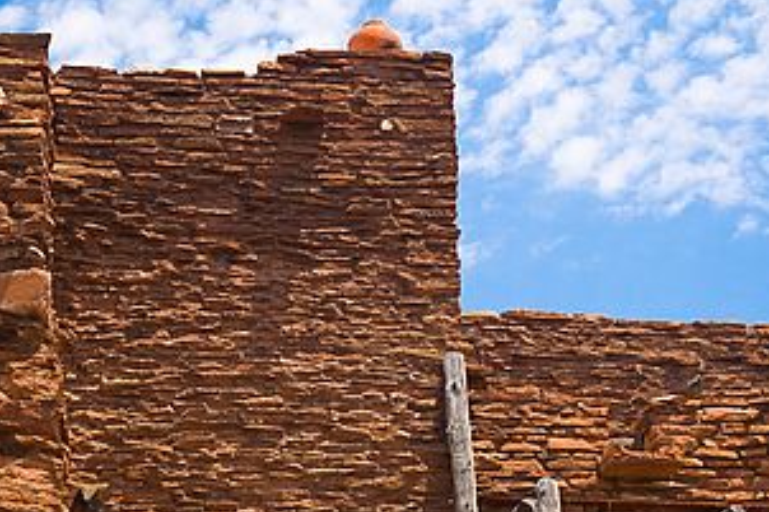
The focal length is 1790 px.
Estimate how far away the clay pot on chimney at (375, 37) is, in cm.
1299.2
